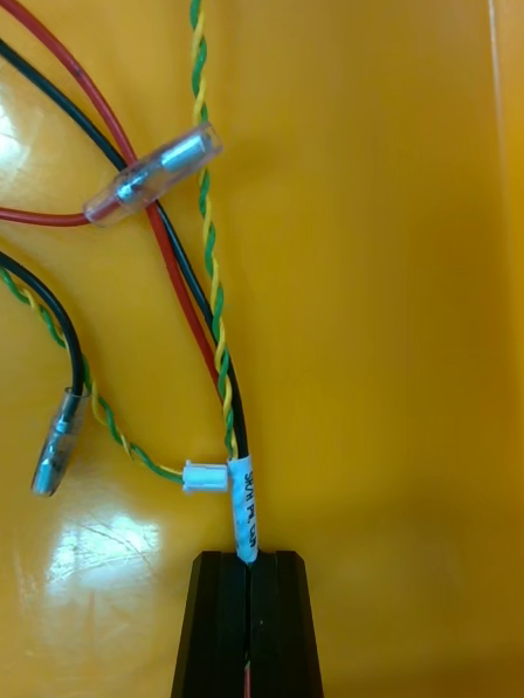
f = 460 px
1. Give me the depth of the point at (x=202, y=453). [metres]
That's 0.092 m.
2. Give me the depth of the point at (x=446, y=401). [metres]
That's 0.090 m.
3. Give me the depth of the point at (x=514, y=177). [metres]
That's 0.075 m.
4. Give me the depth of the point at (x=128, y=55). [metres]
That's 0.070 m.
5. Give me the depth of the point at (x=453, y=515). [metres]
That's 0.098 m.
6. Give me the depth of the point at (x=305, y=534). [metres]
That's 0.099 m.
